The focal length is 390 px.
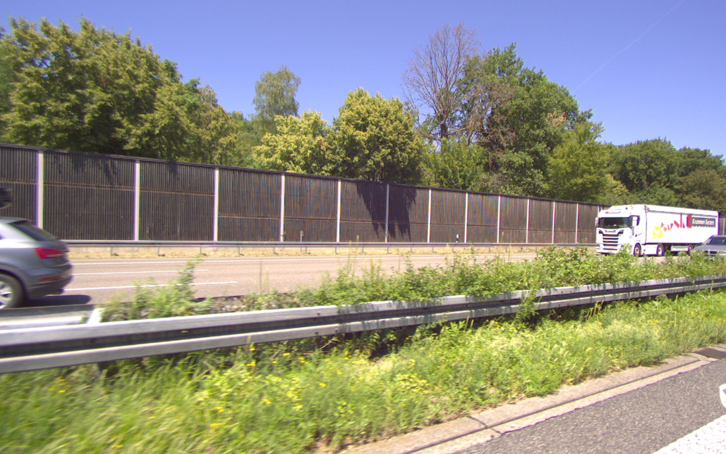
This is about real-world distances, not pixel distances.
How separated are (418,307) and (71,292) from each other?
5687mm

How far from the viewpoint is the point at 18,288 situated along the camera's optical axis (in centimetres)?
610

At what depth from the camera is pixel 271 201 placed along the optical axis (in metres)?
24.4

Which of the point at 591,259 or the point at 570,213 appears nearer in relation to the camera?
the point at 591,259

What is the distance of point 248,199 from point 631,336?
847 inches

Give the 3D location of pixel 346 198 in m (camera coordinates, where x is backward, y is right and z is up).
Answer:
(-27.12, -1.17, 1.89)

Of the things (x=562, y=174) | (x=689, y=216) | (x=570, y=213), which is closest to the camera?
(x=689, y=216)

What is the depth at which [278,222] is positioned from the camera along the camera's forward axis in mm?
24593

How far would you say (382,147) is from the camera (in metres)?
26.6

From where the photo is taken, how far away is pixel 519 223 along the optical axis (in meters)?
36.7

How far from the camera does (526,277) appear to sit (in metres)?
5.62

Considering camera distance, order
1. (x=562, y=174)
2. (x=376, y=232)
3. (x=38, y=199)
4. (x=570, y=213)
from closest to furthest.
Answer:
(x=38, y=199) < (x=376, y=232) < (x=570, y=213) < (x=562, y=174)

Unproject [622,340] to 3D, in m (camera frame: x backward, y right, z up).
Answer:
(-4.95, 3.26, -1.37)

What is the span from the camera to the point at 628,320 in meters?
5.79

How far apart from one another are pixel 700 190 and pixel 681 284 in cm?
7482

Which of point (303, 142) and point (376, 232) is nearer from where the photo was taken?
point (303, 142)

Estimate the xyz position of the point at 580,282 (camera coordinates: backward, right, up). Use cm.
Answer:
(-628, 346, -86)

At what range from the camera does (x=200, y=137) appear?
4272 cm

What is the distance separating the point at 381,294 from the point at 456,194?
29.2 meters

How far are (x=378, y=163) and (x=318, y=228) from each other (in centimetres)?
606

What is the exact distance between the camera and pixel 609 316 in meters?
5.65

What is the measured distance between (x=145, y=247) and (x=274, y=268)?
654 cm

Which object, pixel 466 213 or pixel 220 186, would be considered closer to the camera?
pixel 220 186
